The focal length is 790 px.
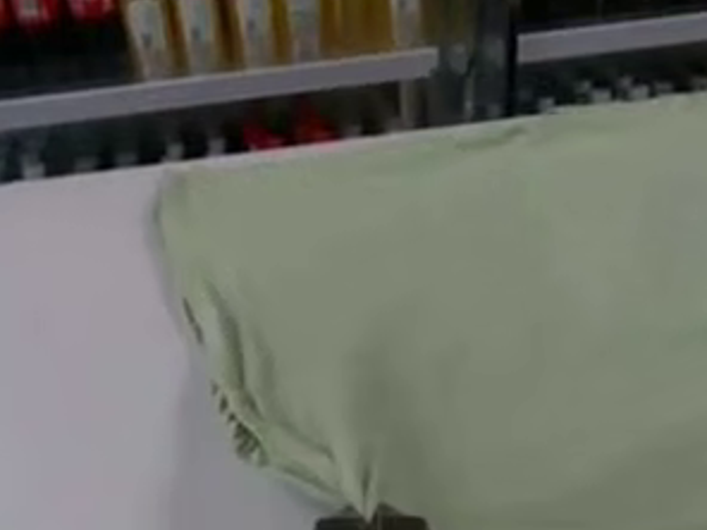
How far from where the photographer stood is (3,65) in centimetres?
109.0

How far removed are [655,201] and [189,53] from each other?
0.779m

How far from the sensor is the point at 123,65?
1.119 m

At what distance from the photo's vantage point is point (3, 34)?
1.066 metres

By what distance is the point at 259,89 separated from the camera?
3.731 ft

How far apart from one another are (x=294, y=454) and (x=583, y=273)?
0.207 m

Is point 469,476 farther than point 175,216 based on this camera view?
No

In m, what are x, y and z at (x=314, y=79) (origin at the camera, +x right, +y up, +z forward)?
(-0.058, 0.261, 1.149)

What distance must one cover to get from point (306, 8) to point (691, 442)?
0.938m

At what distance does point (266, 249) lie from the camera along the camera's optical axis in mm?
484

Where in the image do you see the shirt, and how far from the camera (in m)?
(631,316), 0.402 m

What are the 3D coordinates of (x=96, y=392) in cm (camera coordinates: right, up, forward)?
(-12.6, -6.2, 37.6)

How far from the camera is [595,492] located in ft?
0.974

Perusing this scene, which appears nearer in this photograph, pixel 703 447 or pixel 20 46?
pixel 703 447

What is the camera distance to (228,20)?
112.8 centimetres

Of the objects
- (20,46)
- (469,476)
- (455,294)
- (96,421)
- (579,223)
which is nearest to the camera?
(469,476)

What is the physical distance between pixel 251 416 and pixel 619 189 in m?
0.311

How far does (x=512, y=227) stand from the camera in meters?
0.492
